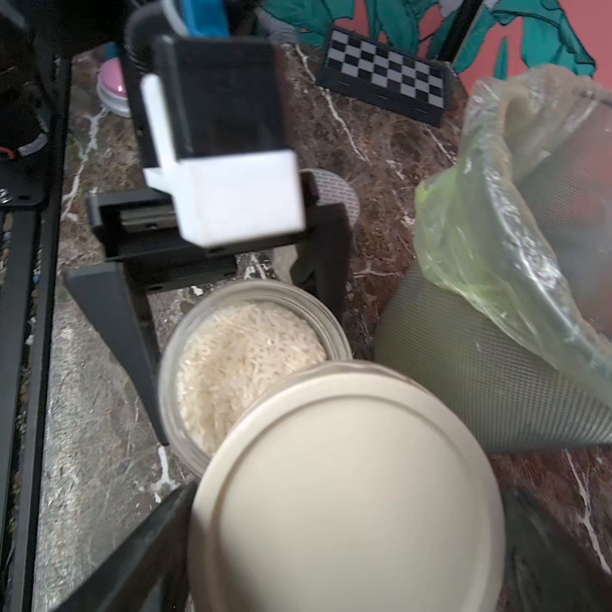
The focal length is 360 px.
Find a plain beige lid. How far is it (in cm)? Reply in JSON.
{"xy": [347, 511], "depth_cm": 8.8}
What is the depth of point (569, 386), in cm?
22.2
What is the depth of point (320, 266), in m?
0.187
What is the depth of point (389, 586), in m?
0.088
